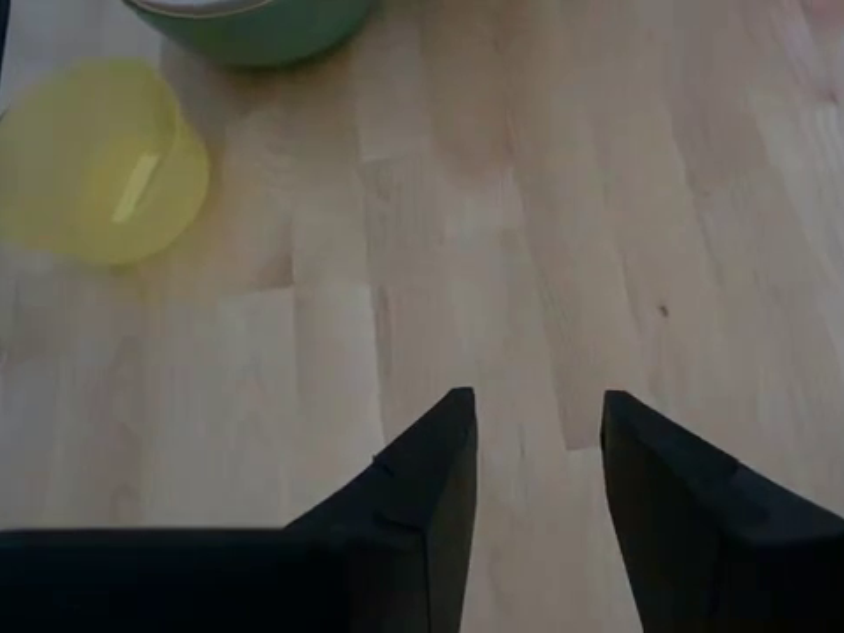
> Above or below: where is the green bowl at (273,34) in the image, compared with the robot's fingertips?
above
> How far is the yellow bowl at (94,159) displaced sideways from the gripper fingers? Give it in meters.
left: 0.244 m
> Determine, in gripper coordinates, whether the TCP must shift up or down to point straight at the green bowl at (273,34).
up
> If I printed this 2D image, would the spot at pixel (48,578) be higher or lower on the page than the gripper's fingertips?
lower
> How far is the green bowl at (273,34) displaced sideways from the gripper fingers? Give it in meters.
left: 0.119 m
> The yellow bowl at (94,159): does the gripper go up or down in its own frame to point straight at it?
up
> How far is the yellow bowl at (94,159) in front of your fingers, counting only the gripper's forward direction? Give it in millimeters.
approx. 258 mm
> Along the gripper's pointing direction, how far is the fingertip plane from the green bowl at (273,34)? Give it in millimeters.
approx. 237 mm
